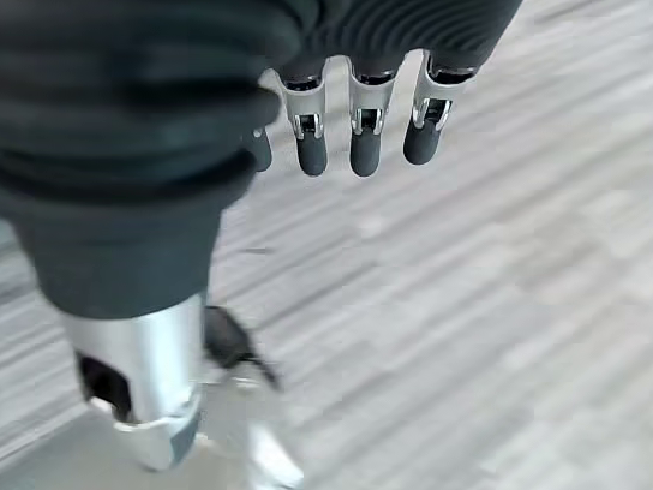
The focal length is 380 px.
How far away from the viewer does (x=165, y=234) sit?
84mm

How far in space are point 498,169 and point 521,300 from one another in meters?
0.26

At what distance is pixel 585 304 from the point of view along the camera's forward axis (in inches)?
28.53

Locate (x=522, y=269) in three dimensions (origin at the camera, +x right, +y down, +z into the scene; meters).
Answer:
(0.370, 0.047, 0.716)

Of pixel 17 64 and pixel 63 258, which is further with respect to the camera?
pixel 63 258

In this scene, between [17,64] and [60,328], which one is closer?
[17,64]

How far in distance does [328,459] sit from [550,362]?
0.44m

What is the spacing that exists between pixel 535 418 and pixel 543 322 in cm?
17.1

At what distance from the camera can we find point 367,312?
0.64 m

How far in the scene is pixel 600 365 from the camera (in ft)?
2.30

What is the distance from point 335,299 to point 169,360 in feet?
1.66

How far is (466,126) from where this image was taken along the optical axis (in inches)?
30.01

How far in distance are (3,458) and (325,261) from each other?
51.6cm

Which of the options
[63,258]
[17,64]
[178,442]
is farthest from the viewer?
[178,442]

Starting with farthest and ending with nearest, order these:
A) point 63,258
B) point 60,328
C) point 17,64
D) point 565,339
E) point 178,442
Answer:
point 565,339 → point 60,328 → point 178,442 → point 63,258 → point 17,64

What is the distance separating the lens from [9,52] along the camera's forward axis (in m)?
0.07

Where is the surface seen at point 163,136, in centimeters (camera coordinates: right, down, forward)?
(-2.8, -1.9, 6.7)

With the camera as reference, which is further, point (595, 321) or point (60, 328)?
point (595, 321)

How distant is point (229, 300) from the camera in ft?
1.93

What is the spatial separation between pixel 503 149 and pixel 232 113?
2.661ft

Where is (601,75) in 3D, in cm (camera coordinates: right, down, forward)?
(61.4, -37.8, 86.7)

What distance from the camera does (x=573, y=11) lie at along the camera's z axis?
0.89 metres

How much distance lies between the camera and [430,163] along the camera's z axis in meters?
0.73
